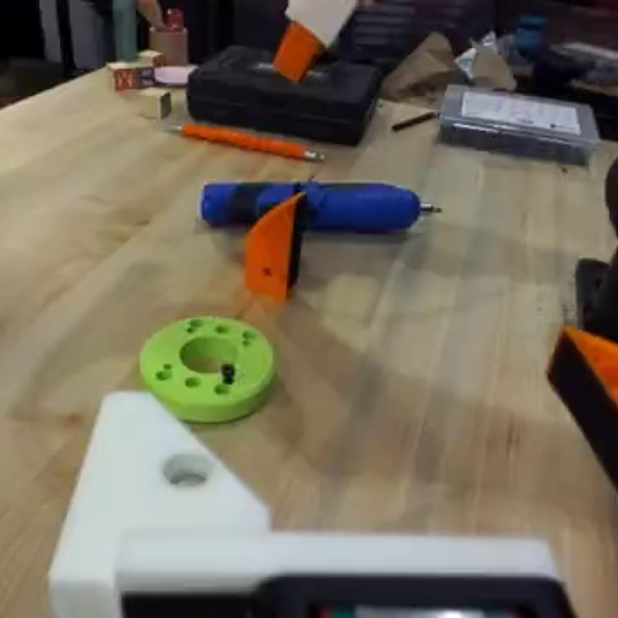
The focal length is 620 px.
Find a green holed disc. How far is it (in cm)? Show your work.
Position in the image: (206, 357)
Endpoints: (141, 369), (275, 369)
Apparent size = 275 − 141 = 134 px
Physical size ≈ 8.4 cm
Depth = focal length × physical size ÷ apparent size = 620 × 8.4 ÷ 134 = 38.9 cm
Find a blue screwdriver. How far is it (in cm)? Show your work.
Position in the image: (351, 206)
Endpoints: (319, 229), (320, 183)
Apparent size = √((320 − 319)² + (229 − 183)²) = 46 px
Physical size ≈ 4.2 cm
Depth = focal length × physical size ÷ apparent size = 620 × 4.2 ÷ 46 = 56.6 cm
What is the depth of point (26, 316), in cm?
46.0
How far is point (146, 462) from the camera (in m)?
0.136
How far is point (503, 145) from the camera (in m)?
0.798
